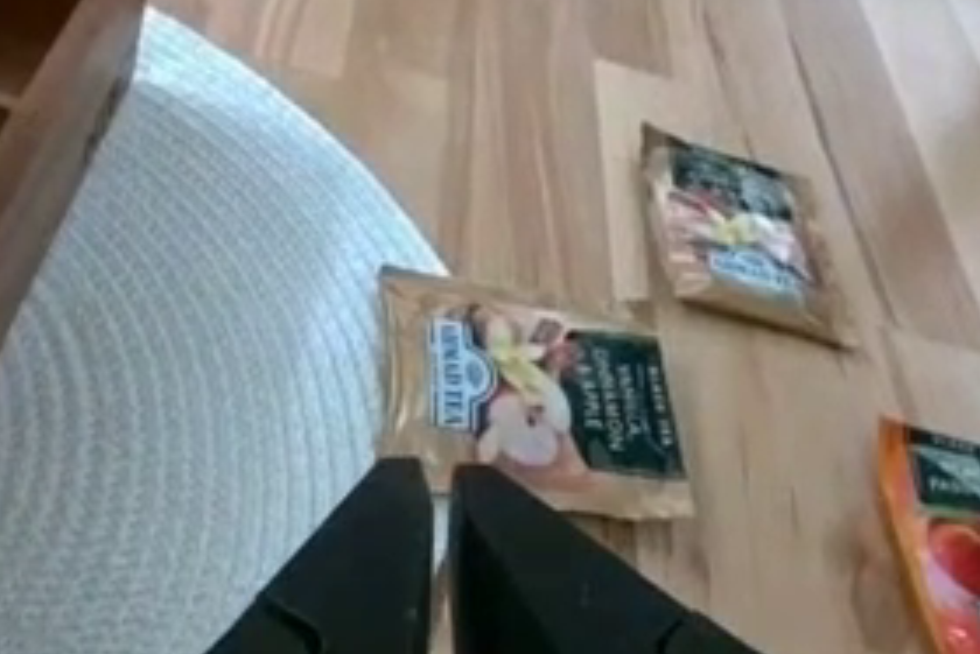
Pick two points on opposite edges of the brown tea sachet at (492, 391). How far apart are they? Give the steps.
Physical span ≈ 7.4 cm
Endpoints: (389, 376), (672, 419)
Span in pixels = √((672 - 389)² + (419 - 376)²) = 286 px
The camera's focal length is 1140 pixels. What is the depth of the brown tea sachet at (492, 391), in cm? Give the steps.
Distance = focal length · physical span / span in pixels = 1140 · 7.4 / 286 = 29.5 cm
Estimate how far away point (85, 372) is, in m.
0.26
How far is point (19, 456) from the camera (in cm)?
23.9
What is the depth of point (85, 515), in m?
0.23
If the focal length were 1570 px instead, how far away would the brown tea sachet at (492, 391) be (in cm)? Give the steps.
Distance = focal length · physical span / span in pixels = 1570 · 7.4 / 286 = 40.6 cm
